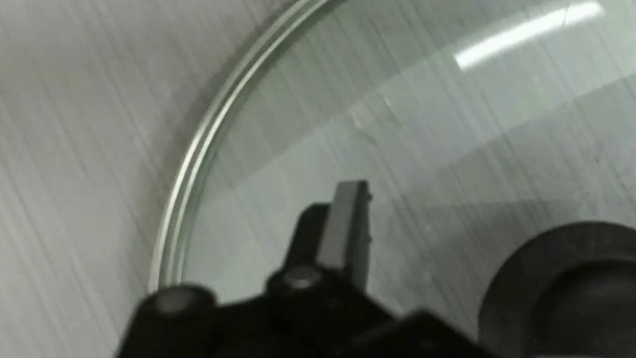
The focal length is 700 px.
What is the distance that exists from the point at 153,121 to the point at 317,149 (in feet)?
0.175

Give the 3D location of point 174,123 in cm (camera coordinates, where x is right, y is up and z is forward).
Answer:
(-4.5, 1.8, 23.4)

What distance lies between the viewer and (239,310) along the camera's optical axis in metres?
0.120

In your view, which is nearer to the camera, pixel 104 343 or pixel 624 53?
pixel 624 53

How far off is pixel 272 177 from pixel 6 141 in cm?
8.6

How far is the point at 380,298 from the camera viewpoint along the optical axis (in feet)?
0.735

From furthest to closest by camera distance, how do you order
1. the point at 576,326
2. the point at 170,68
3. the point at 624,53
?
the point at 170,68, the point at 624,53, the point at 576,326

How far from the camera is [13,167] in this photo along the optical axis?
24.2 centimetres

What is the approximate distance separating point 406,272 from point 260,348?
0.375 feet

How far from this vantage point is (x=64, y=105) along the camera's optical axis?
0.240 metres

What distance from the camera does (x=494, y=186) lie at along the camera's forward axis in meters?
0.219

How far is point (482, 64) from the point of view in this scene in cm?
21.9

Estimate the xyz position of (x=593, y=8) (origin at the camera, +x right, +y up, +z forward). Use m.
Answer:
(0.088, 0.055, 0.213)

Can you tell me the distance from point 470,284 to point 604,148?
6.1 cm

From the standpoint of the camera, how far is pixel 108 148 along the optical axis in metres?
0.237

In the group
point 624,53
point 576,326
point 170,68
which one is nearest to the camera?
point 576,326

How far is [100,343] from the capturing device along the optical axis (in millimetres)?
237

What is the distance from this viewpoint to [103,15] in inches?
9.38

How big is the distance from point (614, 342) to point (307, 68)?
0.408ft

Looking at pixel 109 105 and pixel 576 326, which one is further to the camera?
pixel 109 105

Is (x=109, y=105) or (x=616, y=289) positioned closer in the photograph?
(x=616, y=289)

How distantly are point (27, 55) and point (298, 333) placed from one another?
17.2 cm

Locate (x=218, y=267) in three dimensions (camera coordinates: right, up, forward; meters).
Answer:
(-0.030, -0.028, 0.232)
